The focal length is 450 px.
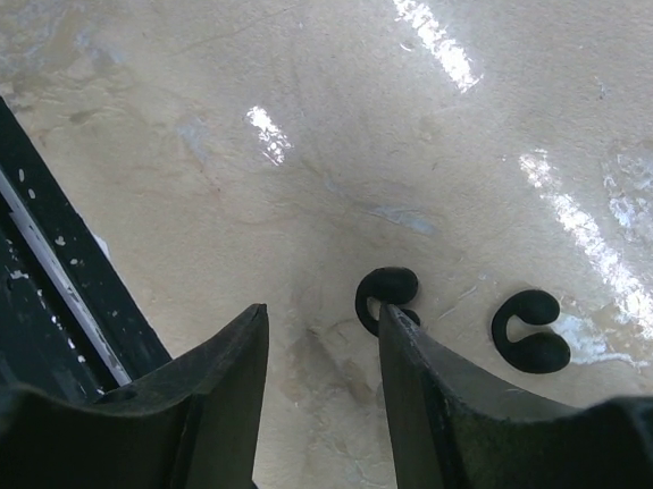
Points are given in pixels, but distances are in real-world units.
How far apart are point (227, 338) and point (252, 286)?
73 millimetres

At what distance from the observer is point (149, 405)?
0.07m

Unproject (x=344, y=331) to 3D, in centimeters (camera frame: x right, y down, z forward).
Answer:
(0.7, 3.4, 17.0)

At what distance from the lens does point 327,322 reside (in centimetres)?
17.2

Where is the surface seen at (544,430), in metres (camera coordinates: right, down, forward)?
(0.021, 0.018, 0.042)

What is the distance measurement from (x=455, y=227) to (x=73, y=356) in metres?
0.18

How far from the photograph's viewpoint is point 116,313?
0.674 feet

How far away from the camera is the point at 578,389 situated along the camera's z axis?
147 mm

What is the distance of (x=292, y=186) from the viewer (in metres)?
0.17

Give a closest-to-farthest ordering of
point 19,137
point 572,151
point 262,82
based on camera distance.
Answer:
point 572,151 → point 262,82 → point 19,137

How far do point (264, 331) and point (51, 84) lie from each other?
16.0 cm

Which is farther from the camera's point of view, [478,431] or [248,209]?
[248,209]

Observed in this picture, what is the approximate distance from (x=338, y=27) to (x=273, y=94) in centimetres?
3.4

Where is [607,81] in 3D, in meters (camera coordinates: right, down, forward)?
(0.087, -0.051, 0.139)

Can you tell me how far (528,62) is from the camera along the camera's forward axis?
145 mm

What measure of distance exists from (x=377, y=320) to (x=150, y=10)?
0.511ft

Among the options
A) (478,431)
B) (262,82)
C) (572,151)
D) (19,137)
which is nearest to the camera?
(478,431)

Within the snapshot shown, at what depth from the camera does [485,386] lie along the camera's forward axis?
7.8 centimetres

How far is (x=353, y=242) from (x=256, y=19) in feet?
0.30

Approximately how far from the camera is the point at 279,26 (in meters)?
0.17

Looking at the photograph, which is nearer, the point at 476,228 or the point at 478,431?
the point at 478,431

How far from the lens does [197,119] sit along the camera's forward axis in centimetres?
18.3

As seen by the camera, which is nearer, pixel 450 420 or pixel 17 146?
pixel 450 420
